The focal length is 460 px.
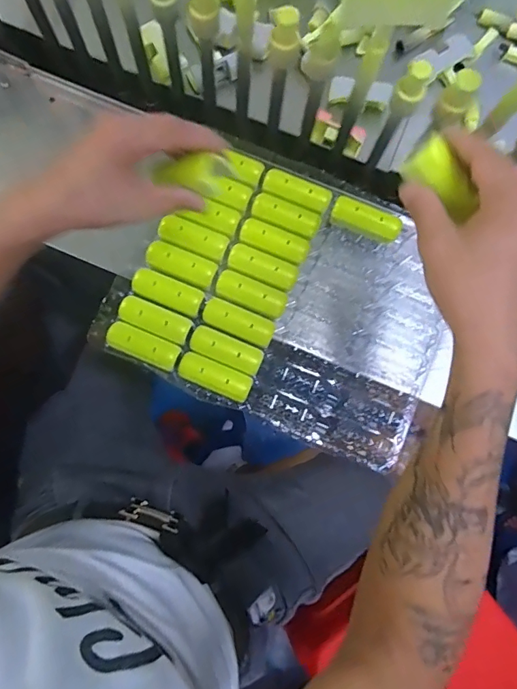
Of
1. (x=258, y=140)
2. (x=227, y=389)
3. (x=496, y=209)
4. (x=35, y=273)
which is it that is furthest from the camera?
(x=35, y=273)

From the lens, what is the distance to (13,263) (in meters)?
0.35

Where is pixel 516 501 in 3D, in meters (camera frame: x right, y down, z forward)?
(0.666, 0.405, 1.203)

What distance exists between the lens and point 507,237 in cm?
27.4

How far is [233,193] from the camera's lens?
1.623ft

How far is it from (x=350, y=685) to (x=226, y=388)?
0.873ft

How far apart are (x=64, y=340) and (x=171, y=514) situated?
45.7cm

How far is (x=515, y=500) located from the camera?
119.9 cm

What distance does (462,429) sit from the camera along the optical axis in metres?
0.30

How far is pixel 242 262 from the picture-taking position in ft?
1.60

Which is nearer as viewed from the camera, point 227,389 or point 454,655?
point 454,655

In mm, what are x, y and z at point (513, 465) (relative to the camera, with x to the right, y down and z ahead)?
(618, 294, 1131)

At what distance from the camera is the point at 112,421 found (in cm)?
65.6

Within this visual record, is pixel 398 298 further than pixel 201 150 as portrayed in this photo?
Yes

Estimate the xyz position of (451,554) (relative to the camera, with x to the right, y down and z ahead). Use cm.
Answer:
(12.4, 13.6, 30.0)

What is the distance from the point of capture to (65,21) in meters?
0.51

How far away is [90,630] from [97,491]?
0.32 m

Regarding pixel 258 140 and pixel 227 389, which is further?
pixel 258 140

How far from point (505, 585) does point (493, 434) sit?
1.09 metres

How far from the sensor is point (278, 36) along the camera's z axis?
0.38 metres

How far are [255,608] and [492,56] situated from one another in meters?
0.74

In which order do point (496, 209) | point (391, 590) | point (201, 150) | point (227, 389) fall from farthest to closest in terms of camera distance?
point (227, 389) > point (201, 150) > point (391, 590) > point (496, 209)

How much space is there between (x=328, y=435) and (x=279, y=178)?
0.937 ft
